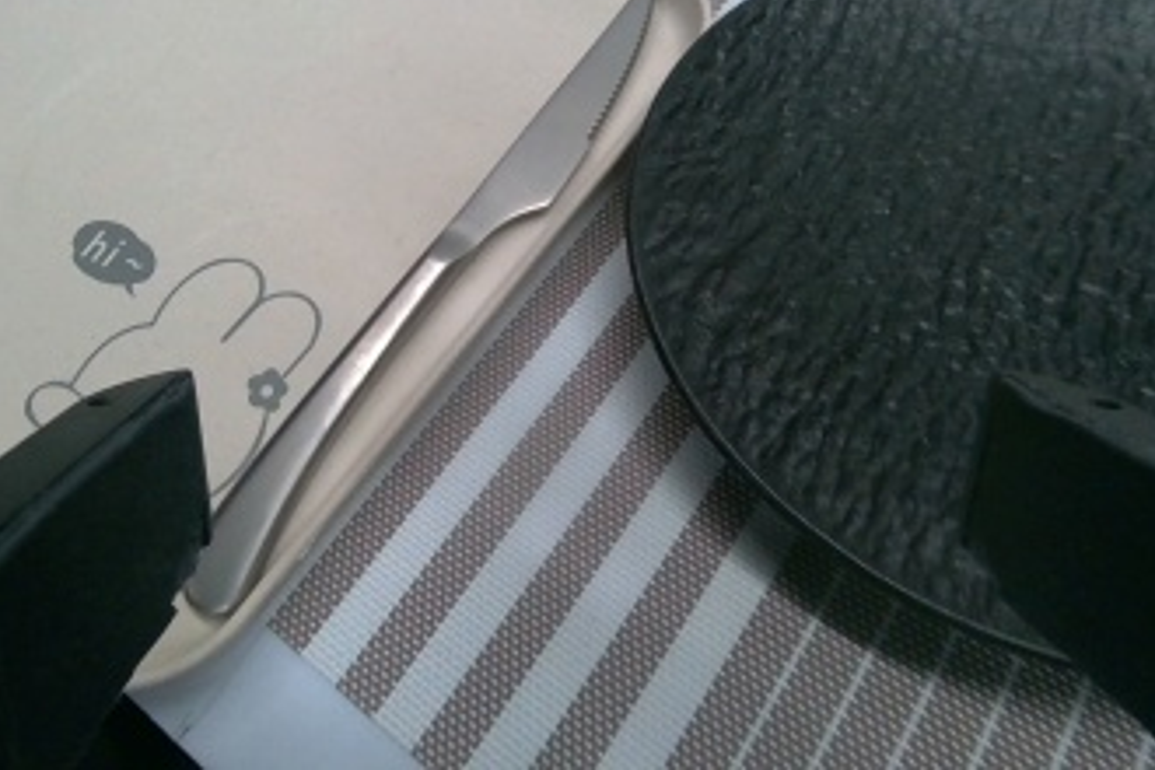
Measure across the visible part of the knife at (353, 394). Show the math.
Real span ~ 21.8 cm
Edge pixels: (193, 600), (650, 15)
Apparent span = sqrt((650 - 193)**2 + (600 - 15)**2) = 742 px
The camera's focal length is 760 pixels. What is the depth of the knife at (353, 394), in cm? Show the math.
Depth = focal length * real span / apparent span = 760 * 21.8 / 742 = 22.3 cm
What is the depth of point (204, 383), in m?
0.208
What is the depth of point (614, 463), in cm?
19.1
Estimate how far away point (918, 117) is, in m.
0.210
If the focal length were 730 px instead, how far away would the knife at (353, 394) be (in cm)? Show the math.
Depth = focal length * real span / apparent span = 730 * 21.8 / 742 = 21.4 cm
